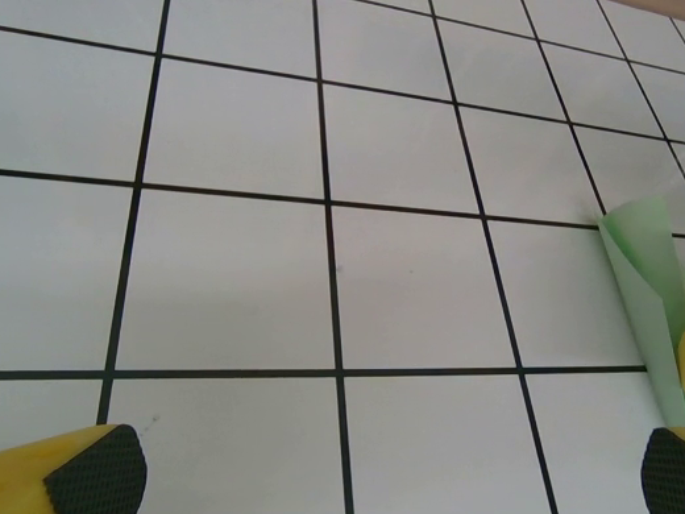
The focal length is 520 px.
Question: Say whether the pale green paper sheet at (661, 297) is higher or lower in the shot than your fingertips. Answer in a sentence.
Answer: The pale green paper sheet at (661, 297) is higher in the shot.

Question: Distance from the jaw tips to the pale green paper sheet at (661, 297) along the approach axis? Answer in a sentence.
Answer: The gripper's remaining advance to be level with the pale green paper sheet at (661, 297) is 21.5 cm.

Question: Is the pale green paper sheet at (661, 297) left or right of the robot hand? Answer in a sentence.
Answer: The pale green paper sheet at (661, 297) lies to the gripper's right.

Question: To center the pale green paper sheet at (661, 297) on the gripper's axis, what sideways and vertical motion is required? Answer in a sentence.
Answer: The in-plane displacement from the gripper axis to the pale green paper sheet at (661, 297) amounts to 17.1 cm right and 9.3 cm down.

